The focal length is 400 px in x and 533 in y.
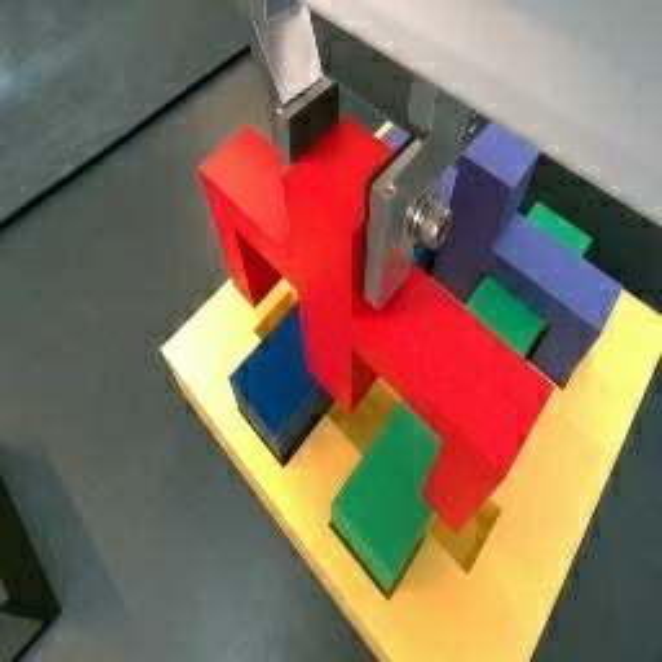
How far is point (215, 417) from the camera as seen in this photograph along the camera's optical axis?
23.2 centimetres

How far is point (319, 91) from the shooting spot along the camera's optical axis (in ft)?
0.43

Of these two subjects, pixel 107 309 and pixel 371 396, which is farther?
pixel 107 309

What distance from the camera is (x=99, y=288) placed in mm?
340

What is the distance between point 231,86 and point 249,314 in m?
0.28

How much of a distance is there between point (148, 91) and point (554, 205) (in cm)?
40.6

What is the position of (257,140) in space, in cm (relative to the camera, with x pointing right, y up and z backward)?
(-3.2, 6.8, -19.3)

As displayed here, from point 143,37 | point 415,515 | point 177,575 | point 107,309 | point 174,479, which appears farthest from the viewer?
point 143,37

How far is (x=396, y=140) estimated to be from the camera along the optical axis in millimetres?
263

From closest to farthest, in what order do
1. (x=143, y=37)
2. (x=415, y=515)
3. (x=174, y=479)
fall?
(x=415, y=515) → (x=174, y=479) → (x=143, y=37)

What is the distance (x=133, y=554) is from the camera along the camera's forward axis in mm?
254

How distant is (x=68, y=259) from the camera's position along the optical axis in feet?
1.16

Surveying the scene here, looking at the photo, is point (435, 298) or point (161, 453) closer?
point (435, 298)

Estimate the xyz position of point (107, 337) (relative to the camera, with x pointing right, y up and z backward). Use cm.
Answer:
(-17.2, -0.4, -32.0)

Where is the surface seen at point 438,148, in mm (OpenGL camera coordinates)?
(31, 37, -108)

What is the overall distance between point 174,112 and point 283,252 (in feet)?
1.12

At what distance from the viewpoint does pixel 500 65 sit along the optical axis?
6.6 cm

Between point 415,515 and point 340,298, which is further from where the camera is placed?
point 415,515

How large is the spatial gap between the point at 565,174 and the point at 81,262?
0.41 meters

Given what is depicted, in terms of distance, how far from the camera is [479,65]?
68 mm

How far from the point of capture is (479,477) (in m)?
0.14

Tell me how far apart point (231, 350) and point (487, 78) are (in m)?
0.20
